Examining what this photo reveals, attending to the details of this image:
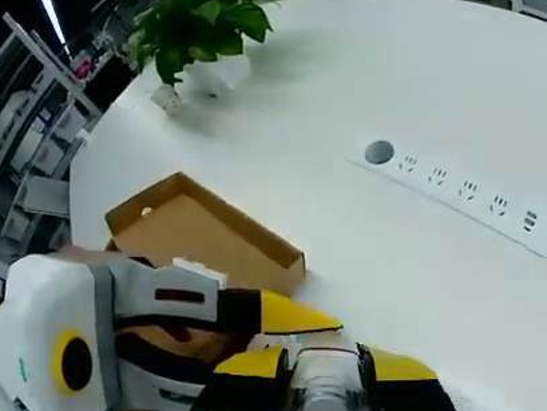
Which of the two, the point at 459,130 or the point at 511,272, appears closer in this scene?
the point at 511,272

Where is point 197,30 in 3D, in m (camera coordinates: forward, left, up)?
(0.478, 0.169, 0.350)

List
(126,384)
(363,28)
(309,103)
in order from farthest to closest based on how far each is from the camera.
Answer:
(363,28)
(309,103)
(126,384)

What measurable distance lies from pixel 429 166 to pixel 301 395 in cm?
32.0

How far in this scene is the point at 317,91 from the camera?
0.488 meters

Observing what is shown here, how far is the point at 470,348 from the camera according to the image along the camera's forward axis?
0.193 meters

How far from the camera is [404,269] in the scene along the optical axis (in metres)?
0.267

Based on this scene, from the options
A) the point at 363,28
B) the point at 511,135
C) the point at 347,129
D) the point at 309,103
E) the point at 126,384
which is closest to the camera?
the point at 126,384

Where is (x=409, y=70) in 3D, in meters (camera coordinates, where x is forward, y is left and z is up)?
(0.414, -0.229, 0.244)

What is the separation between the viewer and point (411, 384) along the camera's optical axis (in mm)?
65

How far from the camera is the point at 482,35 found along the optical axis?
0.383 metres

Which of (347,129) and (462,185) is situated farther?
(347,129)

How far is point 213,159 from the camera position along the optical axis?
1.723 ft

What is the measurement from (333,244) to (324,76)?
350 mm

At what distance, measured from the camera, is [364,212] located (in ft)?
1.062

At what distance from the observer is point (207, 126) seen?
60.7 cm

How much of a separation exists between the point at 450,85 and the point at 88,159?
51.62 inches

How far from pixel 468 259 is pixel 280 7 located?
3.555 ft

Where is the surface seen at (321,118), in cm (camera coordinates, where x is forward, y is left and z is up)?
(44.4, -7.5, 14.3)

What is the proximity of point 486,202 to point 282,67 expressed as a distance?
20.38 inches

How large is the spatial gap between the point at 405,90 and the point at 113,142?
1.008 m

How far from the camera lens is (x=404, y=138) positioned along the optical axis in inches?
13.71
